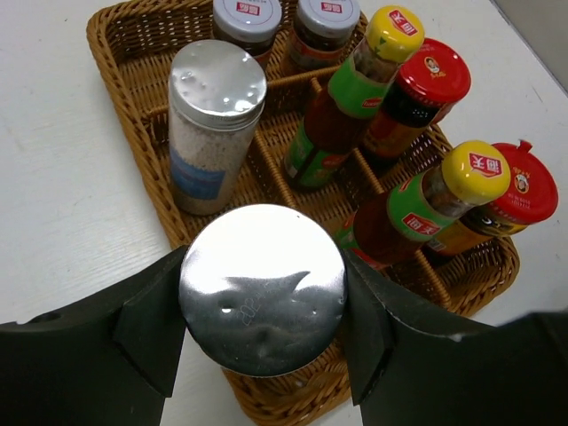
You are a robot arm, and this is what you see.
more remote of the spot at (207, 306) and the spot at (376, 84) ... spot at (376, 84)
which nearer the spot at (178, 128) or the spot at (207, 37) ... spot at (178, 128)
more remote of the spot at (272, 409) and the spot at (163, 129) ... spot at (163, 129)
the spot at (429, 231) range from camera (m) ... 0.210
